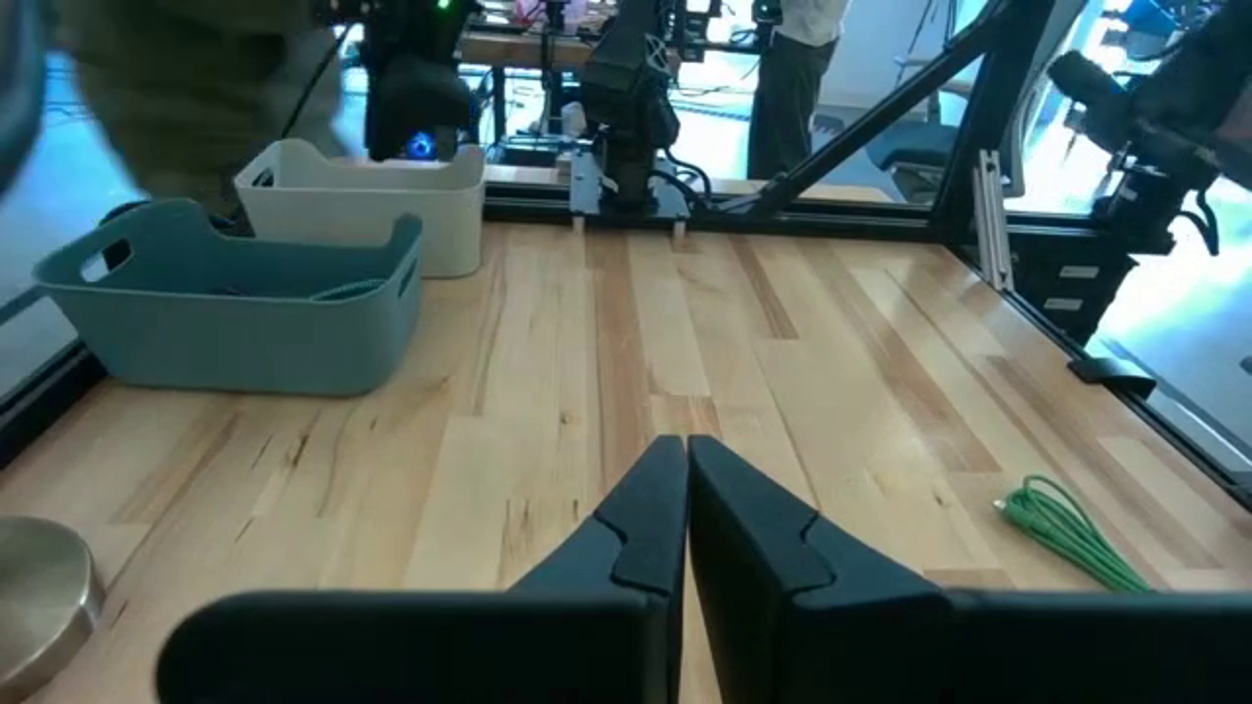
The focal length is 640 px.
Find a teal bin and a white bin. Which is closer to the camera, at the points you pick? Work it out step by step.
Teal bin: at (231, 313), depth ~ 36.5 cm
White bin: at (315, 198), depth ~ 48.8 cm
Comparison: 36.5 < 48.8
Closer: teal bin
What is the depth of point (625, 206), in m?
0.67
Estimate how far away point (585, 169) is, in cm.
68.1
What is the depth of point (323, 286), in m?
0.49
